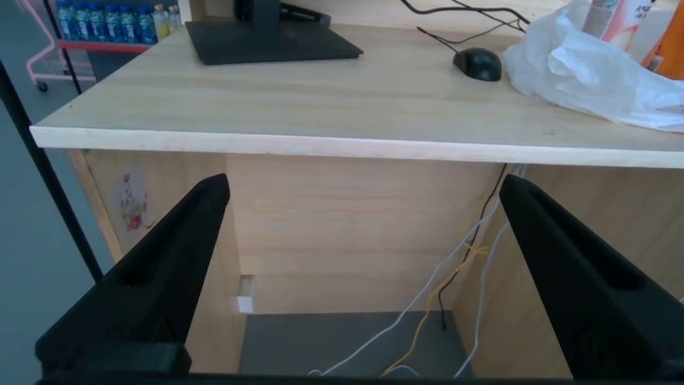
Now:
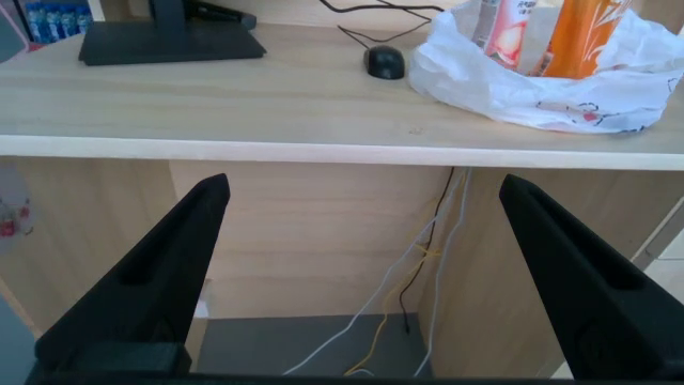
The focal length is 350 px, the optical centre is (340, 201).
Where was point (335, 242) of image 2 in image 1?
[381, 239]
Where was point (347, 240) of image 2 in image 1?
[394, 237]
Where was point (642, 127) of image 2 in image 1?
out of view
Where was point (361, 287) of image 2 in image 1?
[402, 284]
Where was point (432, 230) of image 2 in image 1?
[478, 228]
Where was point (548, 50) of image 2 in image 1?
[657, 54]
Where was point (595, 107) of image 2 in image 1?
out of view
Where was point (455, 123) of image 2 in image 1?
[578, 124]
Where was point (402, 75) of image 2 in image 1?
[499, 77]
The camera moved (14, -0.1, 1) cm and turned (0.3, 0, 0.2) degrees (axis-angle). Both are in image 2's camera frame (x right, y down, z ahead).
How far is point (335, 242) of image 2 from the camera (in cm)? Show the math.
In image 1: (381, 239)
Lens distortion: small
Without the rotation = (381, 239) rotated by (-0.3, 0, -0.2) degrees = (381, 241)
Shift in x = 381 - 335 = 46 px
Pixels from centre = 381 - 340 = 41 px
Depth = (focal length · move right - pixels from centre · move ahead) / shift = (350 · 14 - 41 · 1) / 46 = (4900 - 41) / 46 = 4859 / 46 = 105.6 cm
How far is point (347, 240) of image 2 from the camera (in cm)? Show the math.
In image 1: (394, 237)
Lens distortion: small
Without the rotation = (394, 237) rotated by (-0.3, 0, -0.2) degrees = (394, 239)
Shift in x = 394 - 347 = 47 px
Pixels from centre = 394 - 340 = 54 px
Depth = (focal length · move right - pixels from centre · move ahead) / shift = (350 · 14 - 54 · 1) / 47 = (4900 - 54) / 47 = 4846 / 47 = 103.1 cm
